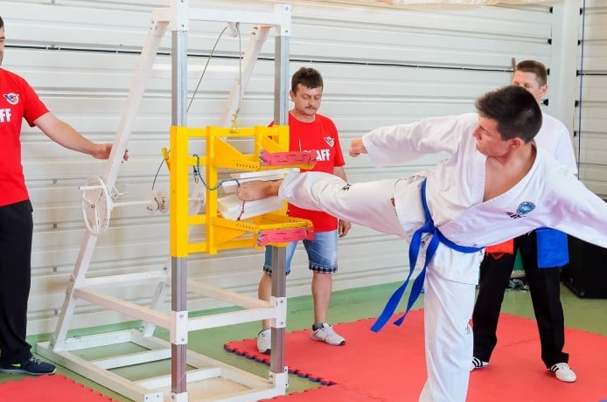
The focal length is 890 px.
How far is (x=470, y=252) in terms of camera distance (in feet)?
11.3

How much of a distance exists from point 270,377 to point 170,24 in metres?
1.84

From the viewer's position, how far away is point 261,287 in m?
5.28

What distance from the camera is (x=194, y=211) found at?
4.72 m

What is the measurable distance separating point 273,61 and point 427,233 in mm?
2939

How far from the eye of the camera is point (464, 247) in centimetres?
345

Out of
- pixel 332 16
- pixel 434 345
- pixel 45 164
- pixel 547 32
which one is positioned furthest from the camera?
pixel 547 32

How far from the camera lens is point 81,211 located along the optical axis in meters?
5.33

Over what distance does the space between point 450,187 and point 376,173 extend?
11.6ft

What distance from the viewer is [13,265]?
4711 mm

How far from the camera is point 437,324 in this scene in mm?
3426

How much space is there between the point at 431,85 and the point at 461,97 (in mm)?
375

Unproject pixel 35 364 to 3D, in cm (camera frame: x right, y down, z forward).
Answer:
(-145, 89, 478)

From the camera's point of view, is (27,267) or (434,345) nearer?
(434,345)

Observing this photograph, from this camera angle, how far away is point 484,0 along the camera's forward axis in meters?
7.17

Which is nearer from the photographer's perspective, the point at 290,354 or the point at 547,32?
the point at 290,354

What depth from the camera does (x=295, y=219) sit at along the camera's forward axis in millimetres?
4425

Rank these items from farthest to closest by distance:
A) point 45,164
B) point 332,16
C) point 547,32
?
1. point 547,32
2. point 332,16
3. point 45,164

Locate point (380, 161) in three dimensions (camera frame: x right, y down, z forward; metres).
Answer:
(0.34, -0.18, 3.93)

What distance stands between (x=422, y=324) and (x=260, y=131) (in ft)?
7.94

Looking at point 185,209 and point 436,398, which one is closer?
point 436,398

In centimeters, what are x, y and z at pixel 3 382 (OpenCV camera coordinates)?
(-157, 95, 465)

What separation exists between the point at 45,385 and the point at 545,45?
18.0 feet
